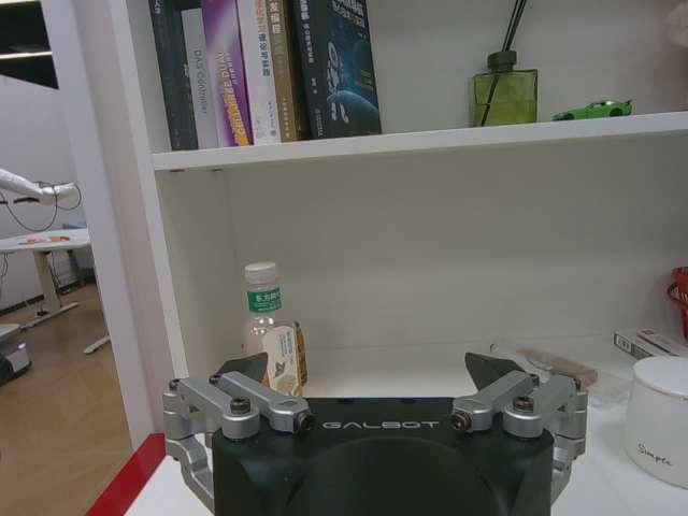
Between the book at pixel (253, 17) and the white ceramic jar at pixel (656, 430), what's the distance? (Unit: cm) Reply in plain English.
The segment joining the book at pixel (253, 17) and the white ceramic jar at pixel (656, 430) has a length of 60.0 cm.
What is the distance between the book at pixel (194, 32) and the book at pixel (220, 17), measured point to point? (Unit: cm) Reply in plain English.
The Euclidean distance from the book at pixel (194, 32) to the book at pixel (220, 17) measures 4.0 cm.
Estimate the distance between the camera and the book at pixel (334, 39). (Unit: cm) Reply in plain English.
Measured from the camera, the book at pixel (334, 39) is 53.0 cm away.
